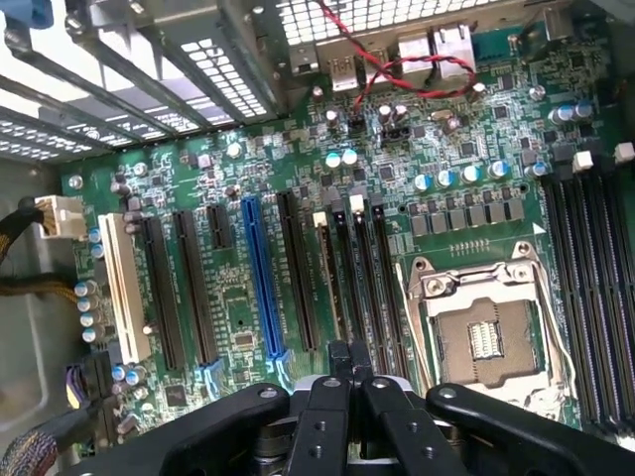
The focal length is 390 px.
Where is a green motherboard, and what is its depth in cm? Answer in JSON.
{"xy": [470, 222], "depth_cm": 21.0}
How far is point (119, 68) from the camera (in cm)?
14.1
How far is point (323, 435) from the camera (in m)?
0.081
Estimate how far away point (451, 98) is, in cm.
21.4
